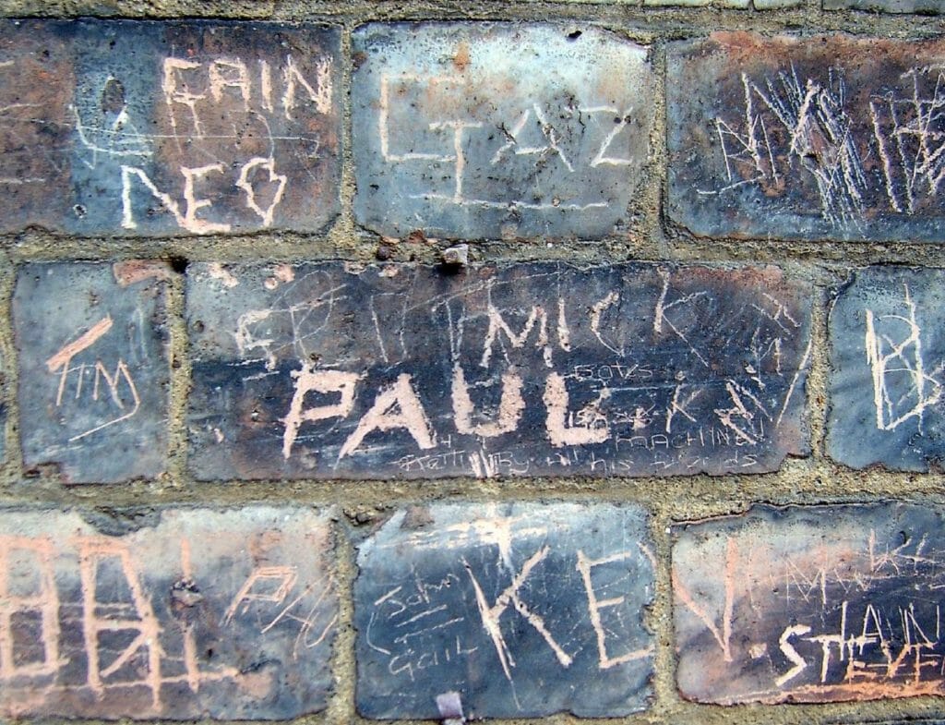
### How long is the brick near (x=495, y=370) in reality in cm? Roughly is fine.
Roughly 22 centimetres.

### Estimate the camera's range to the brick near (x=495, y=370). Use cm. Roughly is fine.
44 centimetres.

